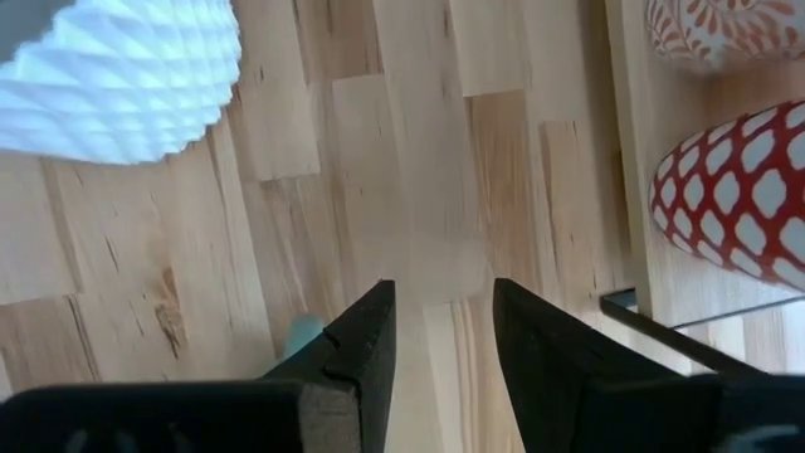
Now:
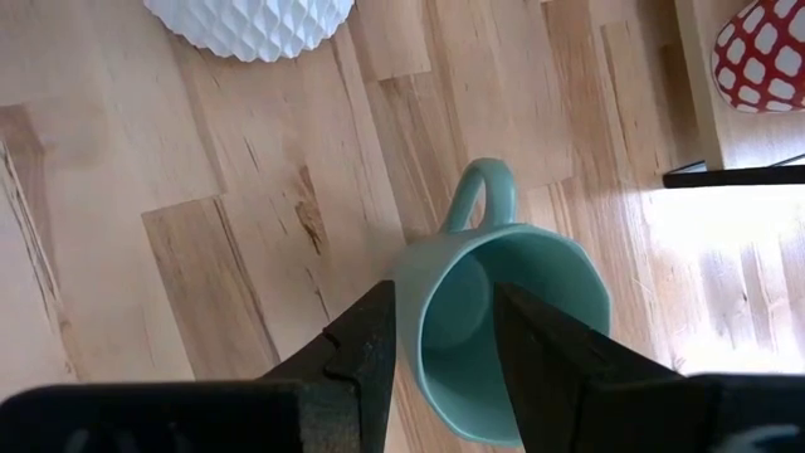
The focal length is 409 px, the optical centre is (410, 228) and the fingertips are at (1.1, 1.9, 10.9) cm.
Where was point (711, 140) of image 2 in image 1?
[642, 269]
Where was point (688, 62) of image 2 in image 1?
[626, 184]
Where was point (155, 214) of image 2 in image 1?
[4, 309]
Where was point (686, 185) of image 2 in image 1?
[625, 315]
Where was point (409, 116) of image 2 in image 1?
[290, 220]
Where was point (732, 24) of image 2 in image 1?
[673, 156]
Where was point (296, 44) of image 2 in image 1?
[156, 150]
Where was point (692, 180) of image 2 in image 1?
[630, 313]
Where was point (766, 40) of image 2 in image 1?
[695, 190]
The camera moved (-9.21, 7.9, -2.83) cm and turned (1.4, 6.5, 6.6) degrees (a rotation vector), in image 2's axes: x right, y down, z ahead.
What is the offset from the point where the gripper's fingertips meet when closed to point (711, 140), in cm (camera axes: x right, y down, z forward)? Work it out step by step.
Same point in image 1: (642, 269)
Lens distortion: small
With the camera's turn undone = (642, 269) rotated by (-1.4, -6.5, -6.6) degrees = (588, 254)
Parallax in x = 588 - 711 = -123 px
Pixels from centre = 588 - 410 = 178 px
Depth = (focal length * move right - pixels from centre * move ahead) / parallax = (409 * (-9.21) - 178 * (-2.83)) / (-123) = (-3766.89 - (-503.74)) / (-123) = -3263.15 / (-123) = 26.5 cm
Right of the camera ~ 19.7 cm
Down from the camera ~ -5.8 cm
Offset = (right, down, depth) - fingertips = (19.7, -5.8, 26.5) - (1.1, 1.9, 10.9) = (18.6, -7.7, 15.6) cm
Would the fingertips close on that exact spot? no
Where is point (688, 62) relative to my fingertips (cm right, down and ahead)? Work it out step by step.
Same point in image 1: (626, 184)
Lens distortion: small
With the camera's turn undone = (626, 184) rotated by (-1.4, -6.5, -6.6) degrees = (564, 175)
Parallax in x = 564 - 688 = -124 px
Pixels from centre = 564 - 410 = 154 px
Depth = (focal length * move right - pixels from centre * move ahead) / parallax = (409 * (-9.21) - 154 * (-2.83)) / (-124) = (-3766.89 - (-435.82)) / (-124) = -3331.07 / (-124) = 26.9 cm
Right of the camera ~ 18.6 cm
Down from the camera ~ -11.1 cm
Offset = (right, down, depth) - fingertips = (18.6, -11.1, 26.9) - (1.1, 1.9, 10.9) = (17.5, -13.0, 16.0) cm
Would the fingertips close on that exact spot? no
